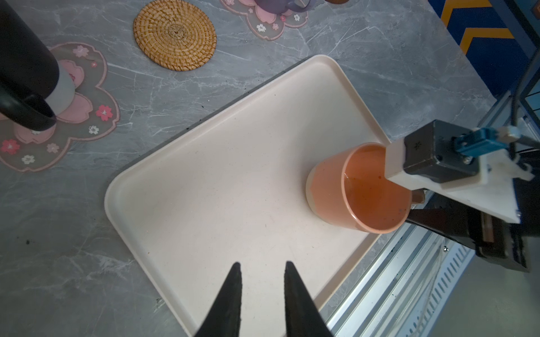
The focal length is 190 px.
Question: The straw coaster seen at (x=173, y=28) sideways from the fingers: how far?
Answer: Left: 12.2 centimeters

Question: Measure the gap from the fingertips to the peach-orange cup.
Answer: Around 20.3 centimeters

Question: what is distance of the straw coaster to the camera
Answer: Around 26.7 centimeters

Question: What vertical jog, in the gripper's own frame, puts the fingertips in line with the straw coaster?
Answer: Up: 12.9 centimeters

